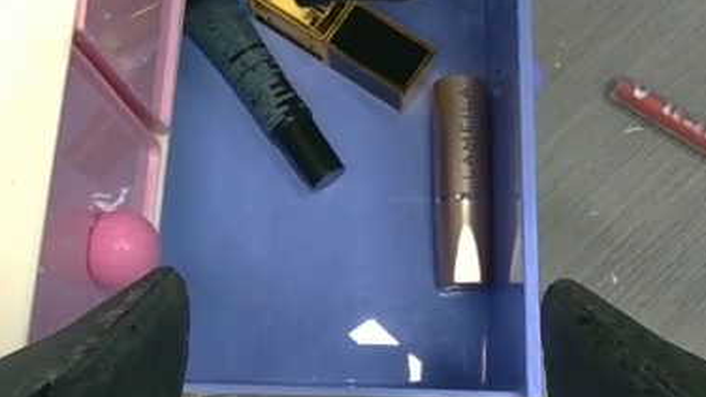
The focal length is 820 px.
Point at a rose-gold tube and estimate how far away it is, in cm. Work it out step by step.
Position in the image: (458, 91)
Opposite edges: (461, 76), (464, 286)
Span in pixels = √((464 - 461)² + (286 - 76)²) = 210 px
True span ≈ 7.9 cm
Distance = focal length × true span / span in pixels = 820 × 7.9 / 210 = 30.8 cm
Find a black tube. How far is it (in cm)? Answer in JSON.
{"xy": [221, 29], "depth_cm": 31.7}
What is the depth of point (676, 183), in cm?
40.4
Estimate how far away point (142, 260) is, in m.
0.201
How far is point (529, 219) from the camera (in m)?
0.248
